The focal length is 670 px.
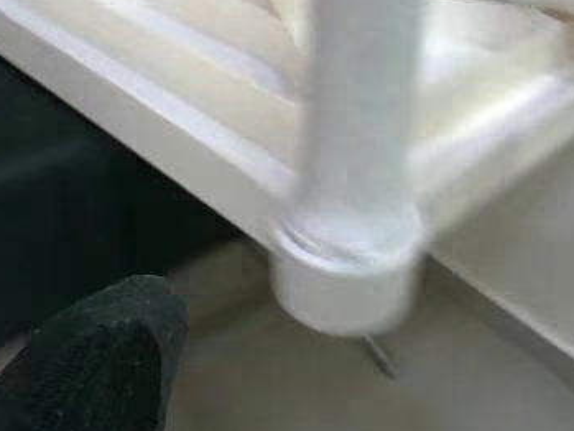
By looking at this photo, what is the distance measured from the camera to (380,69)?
0.22m

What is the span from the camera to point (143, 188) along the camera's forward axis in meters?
0.35

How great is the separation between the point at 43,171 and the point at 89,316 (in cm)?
25.8

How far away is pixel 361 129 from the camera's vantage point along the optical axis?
0.758ft

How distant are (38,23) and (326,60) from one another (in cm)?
24.2

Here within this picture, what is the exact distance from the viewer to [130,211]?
0.35 metres

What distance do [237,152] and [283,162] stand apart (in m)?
0.02

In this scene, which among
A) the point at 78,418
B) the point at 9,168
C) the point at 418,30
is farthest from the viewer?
the point at 9,168

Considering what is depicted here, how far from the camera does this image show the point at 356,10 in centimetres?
21.1

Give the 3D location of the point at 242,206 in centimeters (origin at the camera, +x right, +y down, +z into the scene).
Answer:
(-1.9, -0.4, 29.8)

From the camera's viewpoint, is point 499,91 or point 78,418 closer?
point 78,418

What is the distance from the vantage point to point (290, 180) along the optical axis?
29.3 centimetres

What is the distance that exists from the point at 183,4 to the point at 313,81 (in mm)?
258

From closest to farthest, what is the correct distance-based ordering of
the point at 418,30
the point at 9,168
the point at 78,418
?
the point at 78,418, the point at 418,30, the point at 9,168

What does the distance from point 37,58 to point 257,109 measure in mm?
147

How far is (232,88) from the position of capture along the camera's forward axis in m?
0.32

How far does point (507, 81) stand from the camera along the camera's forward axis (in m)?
0.37

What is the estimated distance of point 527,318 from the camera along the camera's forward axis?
3.362ft

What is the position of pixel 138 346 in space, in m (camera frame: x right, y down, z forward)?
(-0.017, 0.016, 0.082)

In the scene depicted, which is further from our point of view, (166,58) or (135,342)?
(166,58)

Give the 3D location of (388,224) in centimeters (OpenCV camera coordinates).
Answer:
(3.8, 0.3, 25.0)

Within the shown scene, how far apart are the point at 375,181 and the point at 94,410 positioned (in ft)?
0.59

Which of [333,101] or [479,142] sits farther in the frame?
[479,142]
